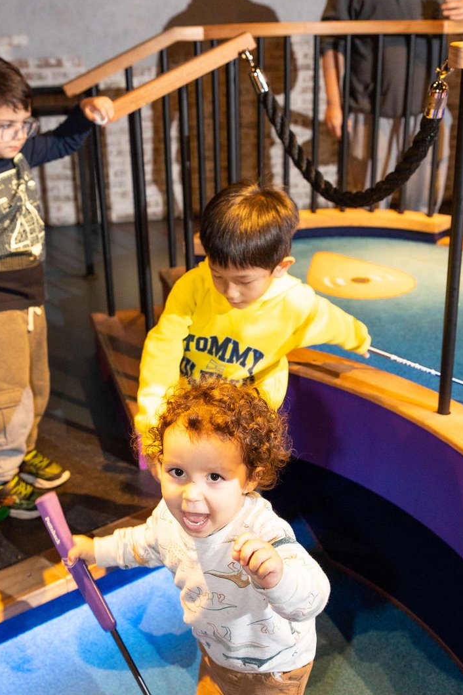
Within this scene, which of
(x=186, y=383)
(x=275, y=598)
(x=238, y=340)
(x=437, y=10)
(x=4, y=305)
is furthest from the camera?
(x=437, y=10)

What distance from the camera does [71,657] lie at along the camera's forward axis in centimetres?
213

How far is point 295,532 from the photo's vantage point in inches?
104

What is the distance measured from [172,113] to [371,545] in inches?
158

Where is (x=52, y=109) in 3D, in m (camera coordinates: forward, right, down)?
(4.75, -1.04, -1.39)

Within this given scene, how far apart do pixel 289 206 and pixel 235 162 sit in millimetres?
959

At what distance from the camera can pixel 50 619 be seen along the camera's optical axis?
2.22 meters

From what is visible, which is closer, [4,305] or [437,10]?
[4,305]

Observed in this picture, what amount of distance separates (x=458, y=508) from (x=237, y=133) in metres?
1.50

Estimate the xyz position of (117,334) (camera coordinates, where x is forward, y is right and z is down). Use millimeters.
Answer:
(3154, -442, -52)

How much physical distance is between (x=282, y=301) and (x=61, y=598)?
39.3 inches

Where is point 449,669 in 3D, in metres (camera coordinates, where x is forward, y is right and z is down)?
(2.09, 0.56, 0.83)

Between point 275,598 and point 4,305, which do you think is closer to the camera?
point 275,598

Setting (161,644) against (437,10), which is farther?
(437,10)

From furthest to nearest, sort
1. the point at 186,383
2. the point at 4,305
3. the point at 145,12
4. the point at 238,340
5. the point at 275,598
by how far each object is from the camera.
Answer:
the point at 145,12 > the point at 4,305 > the point at 238,340 > the point at 186,383 > the point at 275,598

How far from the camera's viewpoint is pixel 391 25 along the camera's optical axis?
3.34m

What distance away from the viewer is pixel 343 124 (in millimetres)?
3545

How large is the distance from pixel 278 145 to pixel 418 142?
4.01 m

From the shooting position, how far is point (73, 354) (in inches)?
143

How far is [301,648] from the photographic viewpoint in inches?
58.8

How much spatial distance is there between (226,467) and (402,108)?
2778 mm

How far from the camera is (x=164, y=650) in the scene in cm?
215

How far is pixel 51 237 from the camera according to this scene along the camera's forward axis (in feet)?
18.0
